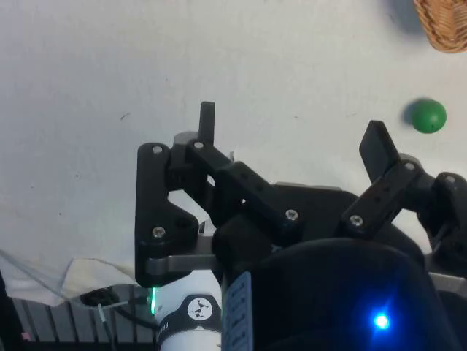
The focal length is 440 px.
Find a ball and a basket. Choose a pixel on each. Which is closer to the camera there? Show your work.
Ball: pixel (426, 115), depth ≈ 56.4 cm
Basket: pixel (444, 25), depth ≈ 47.0 cm
Comparison: 47.0 < 56.4
Closer: basket
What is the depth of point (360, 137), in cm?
62.2
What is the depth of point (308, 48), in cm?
53.0
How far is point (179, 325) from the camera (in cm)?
65.3
